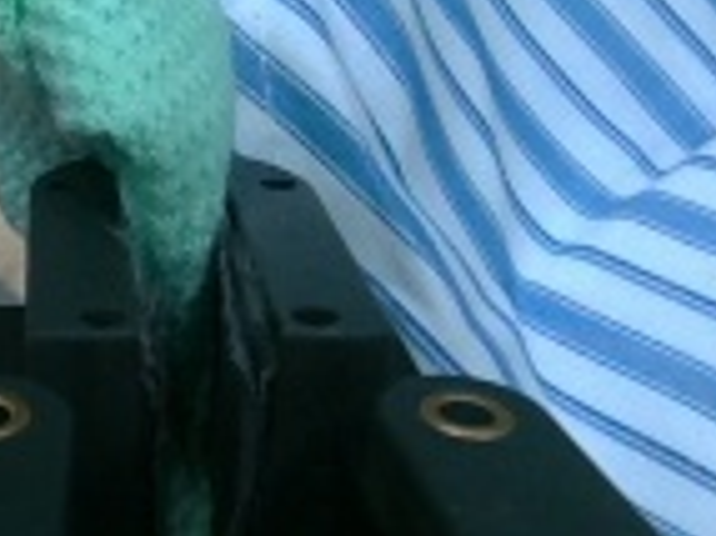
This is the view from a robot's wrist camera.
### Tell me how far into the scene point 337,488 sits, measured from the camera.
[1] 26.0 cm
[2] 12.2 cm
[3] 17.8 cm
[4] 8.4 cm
4

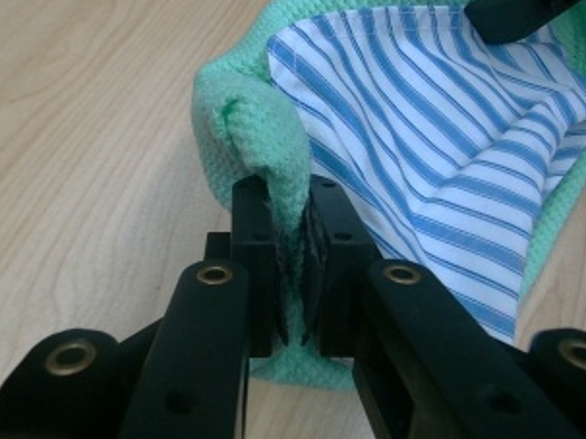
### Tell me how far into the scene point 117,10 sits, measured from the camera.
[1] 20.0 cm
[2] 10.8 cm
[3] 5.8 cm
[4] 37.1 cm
1

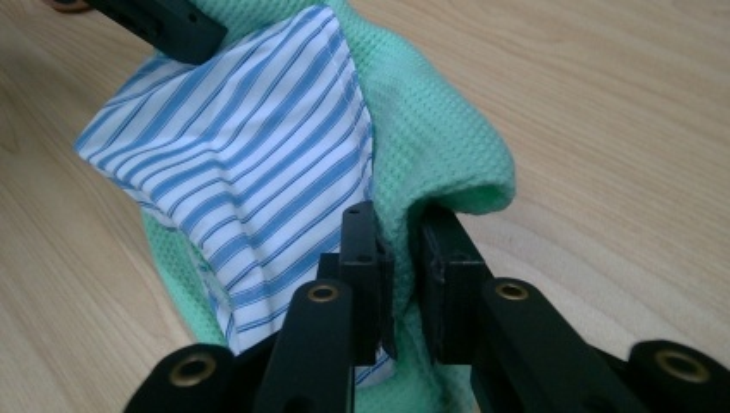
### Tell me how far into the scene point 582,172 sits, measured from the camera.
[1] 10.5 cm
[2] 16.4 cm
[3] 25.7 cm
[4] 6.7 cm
2

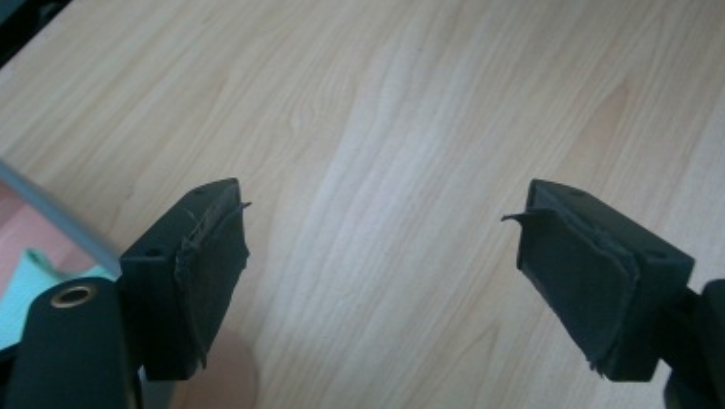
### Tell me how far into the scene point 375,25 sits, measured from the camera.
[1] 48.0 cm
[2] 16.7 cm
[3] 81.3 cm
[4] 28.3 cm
4

